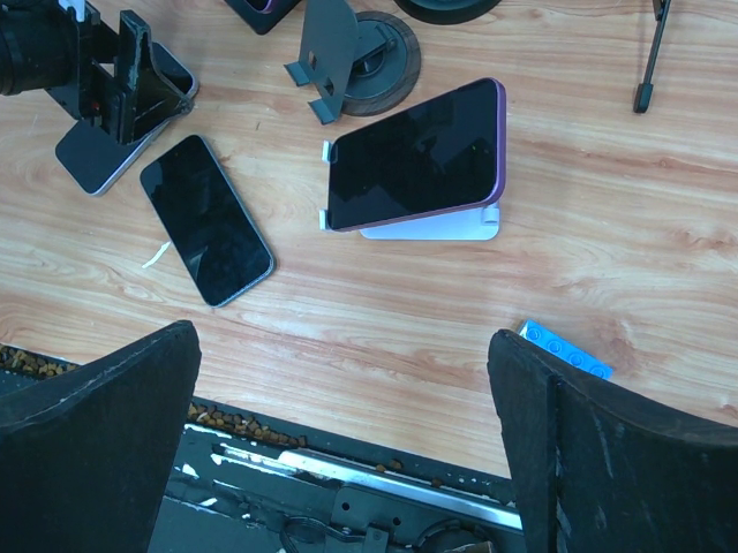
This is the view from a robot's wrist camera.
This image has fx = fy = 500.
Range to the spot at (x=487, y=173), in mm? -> I'd estimate 261 mm.
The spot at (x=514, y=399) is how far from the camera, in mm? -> It's 123 mm away.
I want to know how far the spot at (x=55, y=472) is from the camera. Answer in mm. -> The camera is 80 mm from the spot at (x=55, y=472).
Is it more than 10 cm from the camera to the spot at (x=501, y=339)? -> Yes.
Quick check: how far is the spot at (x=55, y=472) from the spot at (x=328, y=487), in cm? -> Estimated: 34 cm.
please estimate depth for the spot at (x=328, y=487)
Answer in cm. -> Its depth is about 39 cm.
